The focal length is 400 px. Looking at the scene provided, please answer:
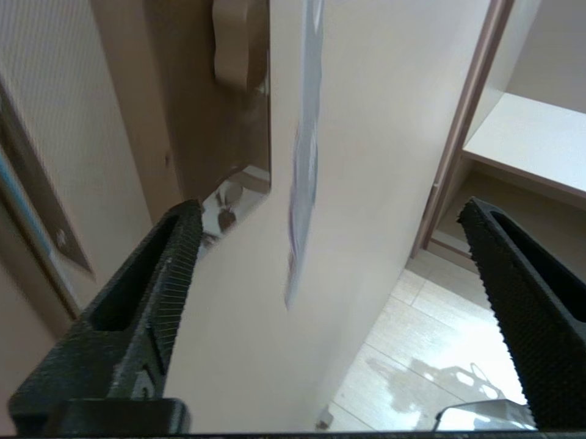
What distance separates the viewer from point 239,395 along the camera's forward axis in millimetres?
416

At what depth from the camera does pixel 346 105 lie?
37.3cm

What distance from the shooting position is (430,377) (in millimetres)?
1018

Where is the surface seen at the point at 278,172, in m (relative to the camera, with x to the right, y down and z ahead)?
(-0.011, -0.035, 0.304)

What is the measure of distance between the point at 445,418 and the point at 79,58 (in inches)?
33.41

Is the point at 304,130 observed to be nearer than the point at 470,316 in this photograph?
Yes

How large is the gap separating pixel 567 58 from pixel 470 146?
1.605 feet

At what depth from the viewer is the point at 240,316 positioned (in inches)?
13.62

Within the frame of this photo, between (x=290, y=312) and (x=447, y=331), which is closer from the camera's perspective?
(x=290, y=312)

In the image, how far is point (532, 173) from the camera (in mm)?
1038

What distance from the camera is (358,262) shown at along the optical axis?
2.114 ft

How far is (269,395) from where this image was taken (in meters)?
0.504

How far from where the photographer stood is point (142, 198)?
18.1 centimetres

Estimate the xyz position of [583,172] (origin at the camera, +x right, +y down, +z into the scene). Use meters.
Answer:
(0.792, -0.127, 1.065)

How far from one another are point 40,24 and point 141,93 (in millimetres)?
40

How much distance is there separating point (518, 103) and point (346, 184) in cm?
113.4

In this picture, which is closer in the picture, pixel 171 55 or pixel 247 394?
pixel 171 55
